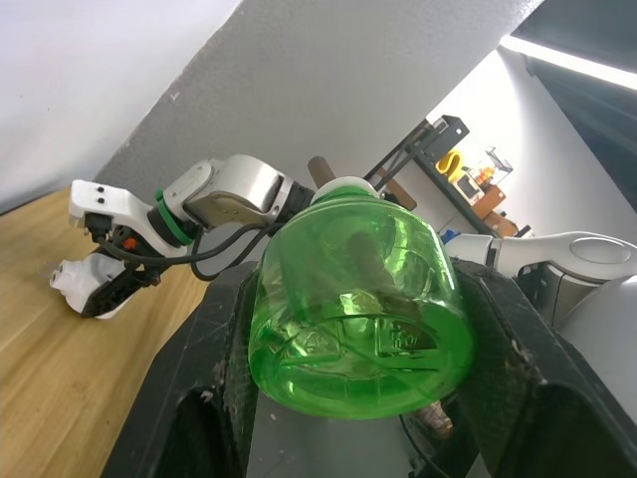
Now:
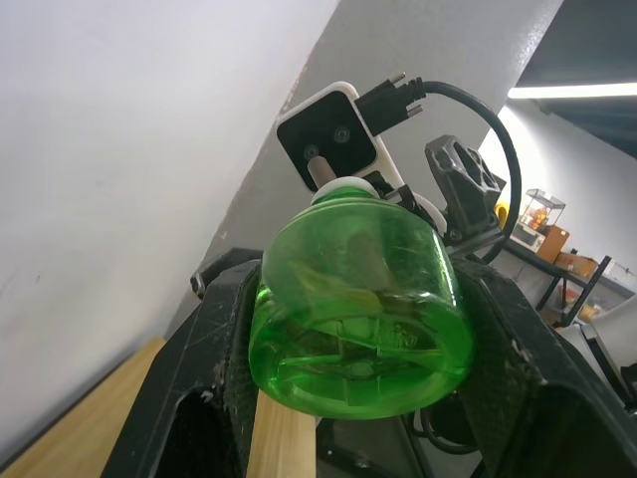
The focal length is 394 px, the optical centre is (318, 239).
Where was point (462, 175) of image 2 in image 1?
moved
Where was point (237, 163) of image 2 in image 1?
[205, 17]
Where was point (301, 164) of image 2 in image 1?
moved
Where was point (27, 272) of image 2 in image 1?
out of view
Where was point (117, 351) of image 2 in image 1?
[33, 185]
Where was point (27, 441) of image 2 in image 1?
out of view
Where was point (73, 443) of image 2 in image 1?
out of view
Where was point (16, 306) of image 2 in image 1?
out of view
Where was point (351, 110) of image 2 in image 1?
out of view
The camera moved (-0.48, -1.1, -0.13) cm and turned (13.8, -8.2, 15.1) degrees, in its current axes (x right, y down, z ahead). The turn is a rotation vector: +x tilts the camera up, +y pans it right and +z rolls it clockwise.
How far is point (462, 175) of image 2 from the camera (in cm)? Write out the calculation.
In image 1: it moved, so can't triangulate
Depth by eye ≈ 19.2 cm
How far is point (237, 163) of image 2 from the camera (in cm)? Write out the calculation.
In image 1: (205, 17)
Lens distortion: small
Without the rotation = (205, 17) rotated by (-13.8, 8.2, -15.1) degrees = (235, 158)
Parallax in y = 158 − 163 = -5 px, too small to triangulate
Depth by eye ≈ 64.5 cm
